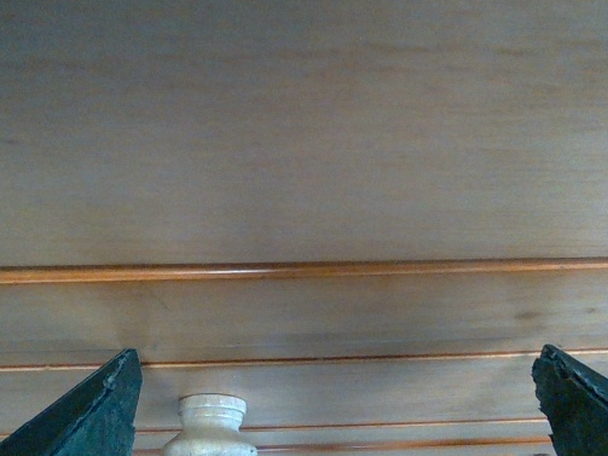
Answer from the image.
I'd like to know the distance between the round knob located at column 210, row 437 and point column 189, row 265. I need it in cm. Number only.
6.0
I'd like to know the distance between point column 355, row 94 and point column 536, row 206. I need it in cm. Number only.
3.1
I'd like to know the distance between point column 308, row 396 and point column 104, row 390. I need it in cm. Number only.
6.1
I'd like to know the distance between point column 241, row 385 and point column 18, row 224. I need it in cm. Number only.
7.1
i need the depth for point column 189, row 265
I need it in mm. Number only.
71
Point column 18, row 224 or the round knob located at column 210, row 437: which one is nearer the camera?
point column 18, row 224
